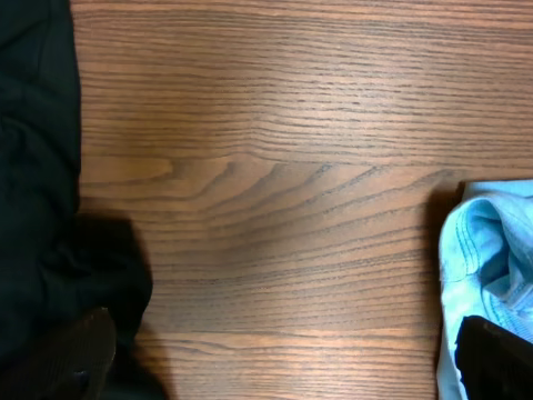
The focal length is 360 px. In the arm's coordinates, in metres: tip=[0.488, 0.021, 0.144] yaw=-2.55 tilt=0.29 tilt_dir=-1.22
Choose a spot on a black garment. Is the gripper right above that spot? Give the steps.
Black garment: at (31, 265)
Going straight down, the gripper lands at: (271, 212)
Error right in the picture ≈ -0.139 m
Error up in the picture ≈ -0.024 m
Picture right, in the arm's axes = (cos(yaw), sin(yaw)) = (cos(-2.55), sin(-2.55)) = (-0.830, -0.558)
Picture up, in the arm's axes = (-sin(yaw), cos(yaw)) = (0.558, -0.830)
Move = error right × picture right + error up × picture up = -0.139 × (-0.830, -0.558) + (-0.024) × (0.558, -0.830) = (0.102, 0.097) m
Goal = tip + move = (0.488, 0.021) + (0.102, 0.097) = (0.590, 0.118) m
Length of the move = √(0.102² + 0.097²) = 0.141 m
Lined up (within 0.02 m)? 0.141 ≥ 0.02, so no
